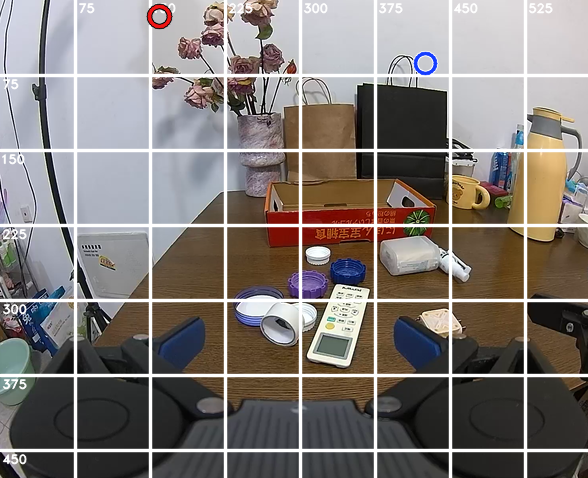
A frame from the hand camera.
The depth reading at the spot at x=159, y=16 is seven hundred one millimetres.
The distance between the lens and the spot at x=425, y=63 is seven hundred thirty-two millimetres.
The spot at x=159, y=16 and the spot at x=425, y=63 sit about eight hundred seventy-four millimetres from each other.
